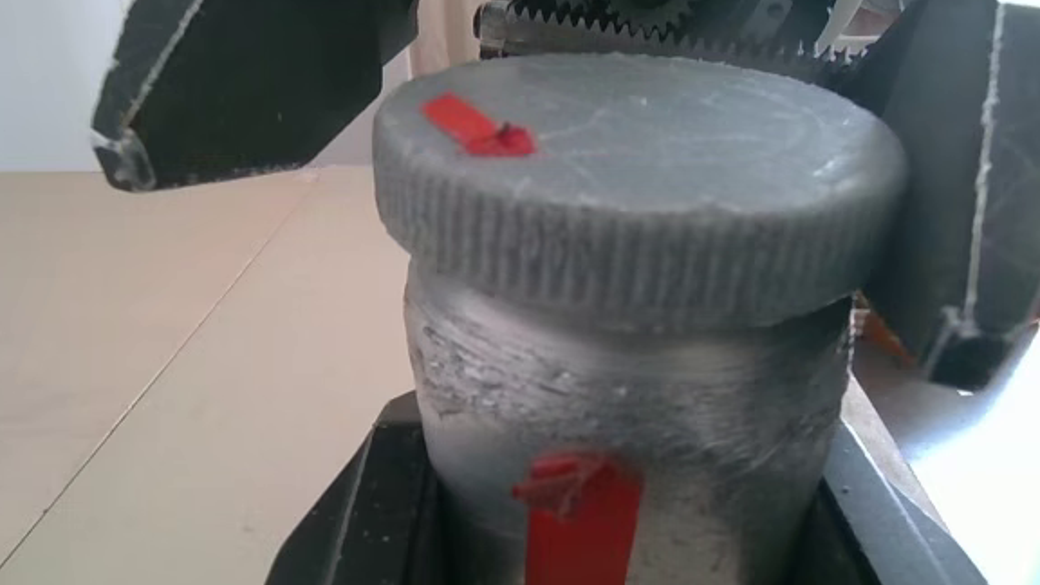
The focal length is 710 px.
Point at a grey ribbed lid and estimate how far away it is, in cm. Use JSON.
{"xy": [694, 237], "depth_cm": 5.1}
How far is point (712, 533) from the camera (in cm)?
6.3
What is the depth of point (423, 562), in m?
0.065
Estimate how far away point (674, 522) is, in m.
0.061
